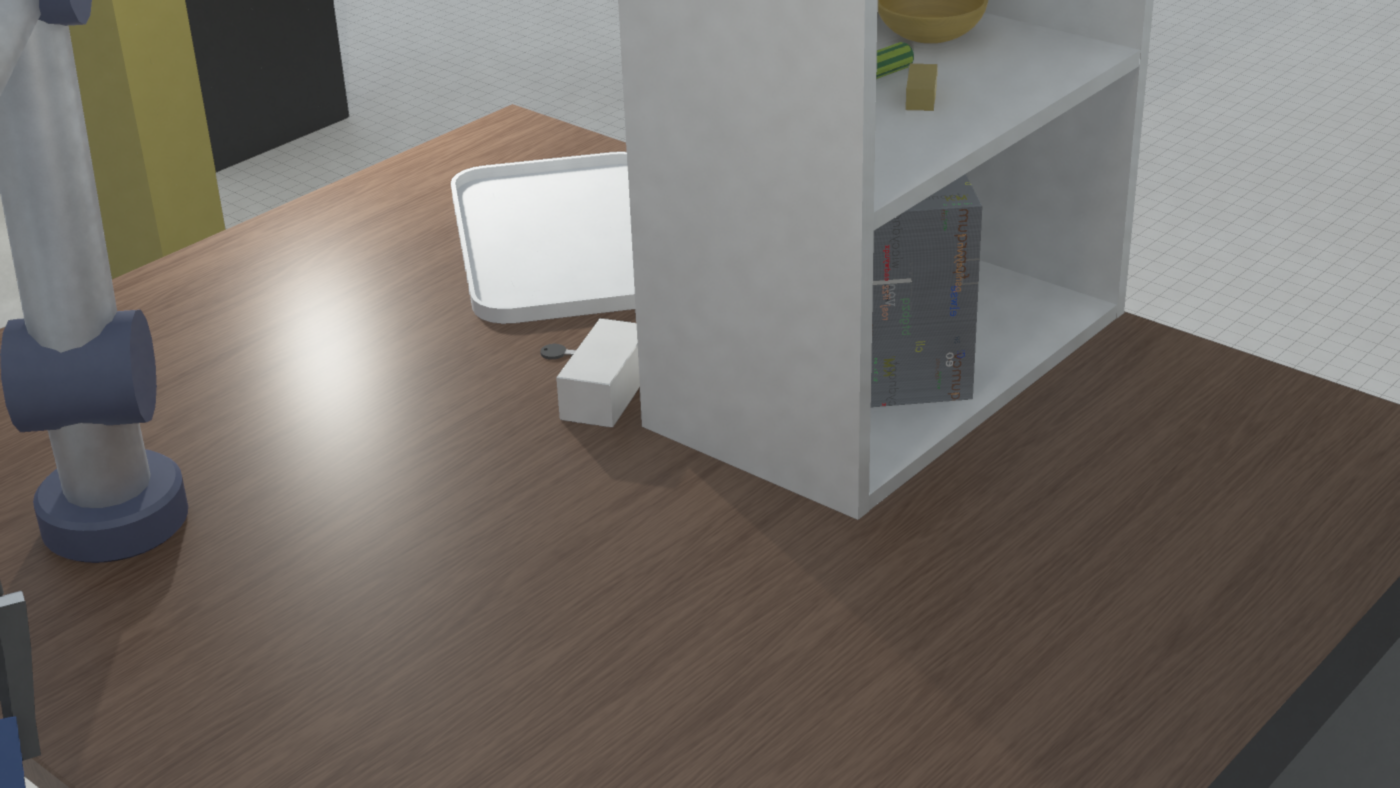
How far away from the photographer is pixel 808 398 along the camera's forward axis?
137.1cm

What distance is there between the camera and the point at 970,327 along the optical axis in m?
1.466

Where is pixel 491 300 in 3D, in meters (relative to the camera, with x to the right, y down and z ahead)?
(-0.183, -0.082, 1.686)

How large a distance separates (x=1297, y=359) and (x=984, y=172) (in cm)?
134.9

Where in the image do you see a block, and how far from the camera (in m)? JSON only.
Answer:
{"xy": [921, 87], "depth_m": 1.411}

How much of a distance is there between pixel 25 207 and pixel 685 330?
1.535 ft

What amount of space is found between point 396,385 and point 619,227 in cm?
32.2

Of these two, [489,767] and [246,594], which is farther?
[246,594]

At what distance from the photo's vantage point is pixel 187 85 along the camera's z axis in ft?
9.245

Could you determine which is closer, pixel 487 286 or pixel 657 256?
pixel 657 256

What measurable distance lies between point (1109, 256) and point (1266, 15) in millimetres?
2657

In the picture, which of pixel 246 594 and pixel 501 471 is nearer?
pixel 246 594

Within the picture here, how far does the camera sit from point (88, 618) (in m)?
1.320

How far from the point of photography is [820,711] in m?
1.214

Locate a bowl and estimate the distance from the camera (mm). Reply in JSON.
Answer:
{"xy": [931, 18], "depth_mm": 1494}

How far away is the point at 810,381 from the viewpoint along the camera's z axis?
1.362 m

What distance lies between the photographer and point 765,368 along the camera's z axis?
54.61 inches

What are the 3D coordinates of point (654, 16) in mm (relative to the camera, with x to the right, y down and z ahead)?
(-31, -257, 1311)

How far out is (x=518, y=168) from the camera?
6.250 feet
